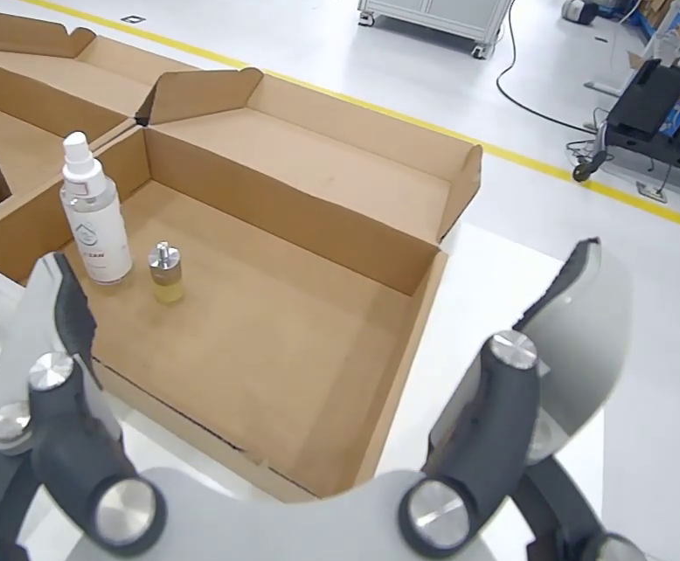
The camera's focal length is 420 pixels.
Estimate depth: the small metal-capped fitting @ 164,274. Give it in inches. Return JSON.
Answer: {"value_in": 12.8}
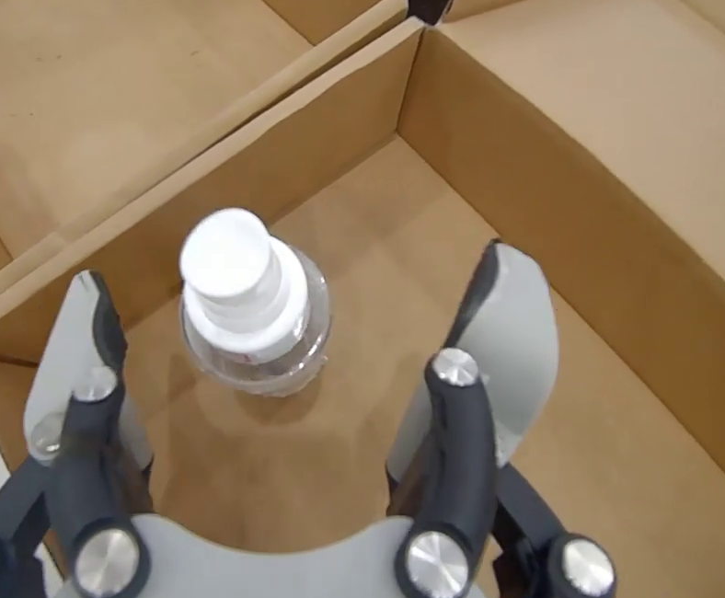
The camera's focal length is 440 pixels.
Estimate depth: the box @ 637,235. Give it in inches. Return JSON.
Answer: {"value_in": 6.5}
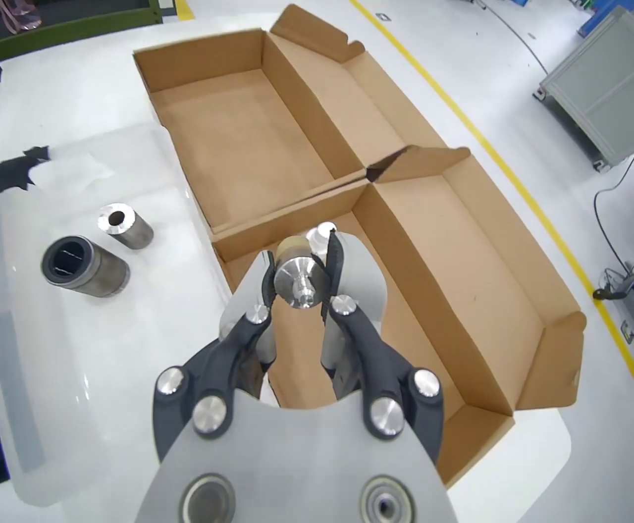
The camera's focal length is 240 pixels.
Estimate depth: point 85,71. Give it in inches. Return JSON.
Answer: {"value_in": 14.7}
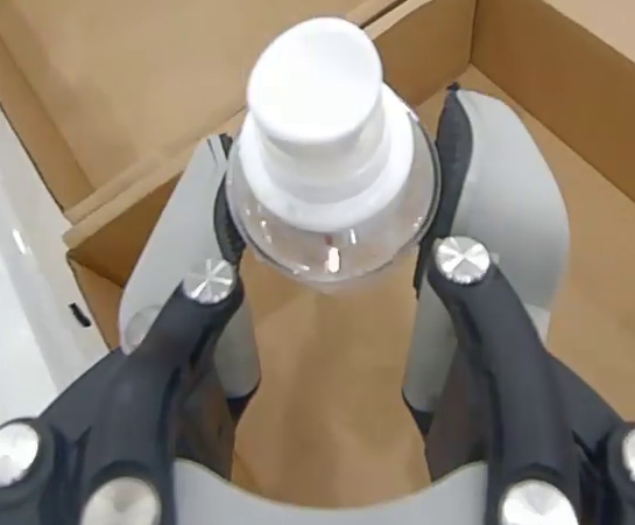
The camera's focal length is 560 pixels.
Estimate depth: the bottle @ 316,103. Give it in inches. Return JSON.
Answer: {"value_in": 3.1}
